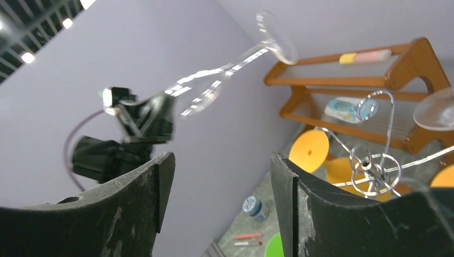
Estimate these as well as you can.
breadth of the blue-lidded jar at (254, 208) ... 0.061 meters
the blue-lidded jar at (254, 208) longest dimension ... 0.095 meters
